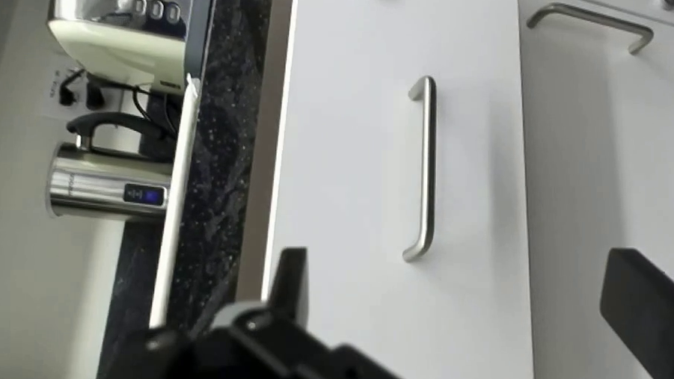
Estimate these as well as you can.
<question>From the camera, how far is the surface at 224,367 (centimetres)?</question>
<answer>Maybe 11.1 centimetres.</answer>
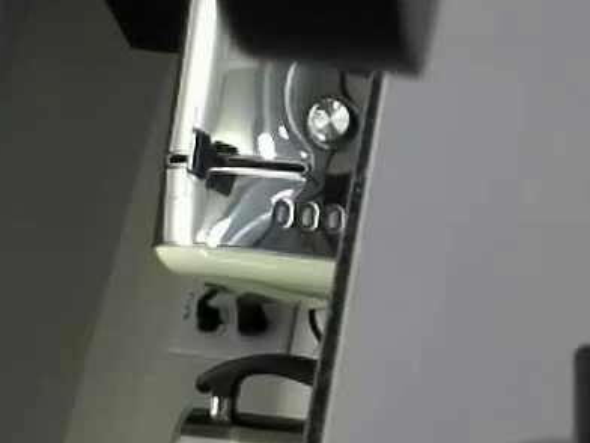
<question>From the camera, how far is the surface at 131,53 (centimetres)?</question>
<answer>Maybe 129.1 centimetres.</answer>
